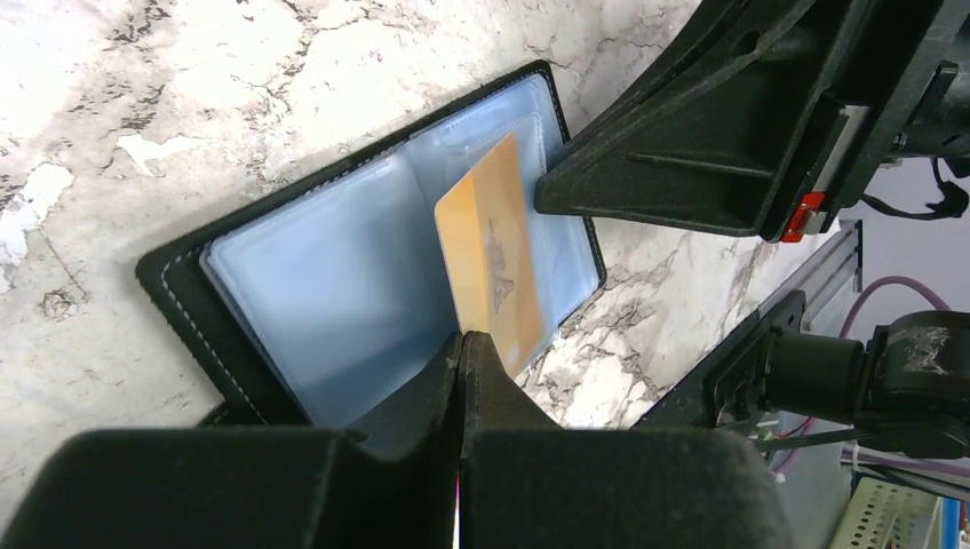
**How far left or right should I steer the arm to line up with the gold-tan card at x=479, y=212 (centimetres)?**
right 0.5

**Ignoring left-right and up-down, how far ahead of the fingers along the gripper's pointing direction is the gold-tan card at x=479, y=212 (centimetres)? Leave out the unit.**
2.3

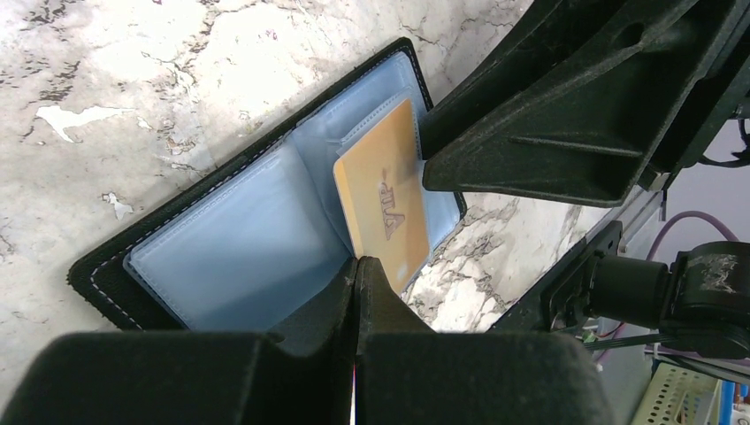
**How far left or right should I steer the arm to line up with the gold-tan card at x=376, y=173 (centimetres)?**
right 0.7

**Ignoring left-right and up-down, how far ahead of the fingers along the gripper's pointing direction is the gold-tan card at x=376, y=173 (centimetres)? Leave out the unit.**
2.1

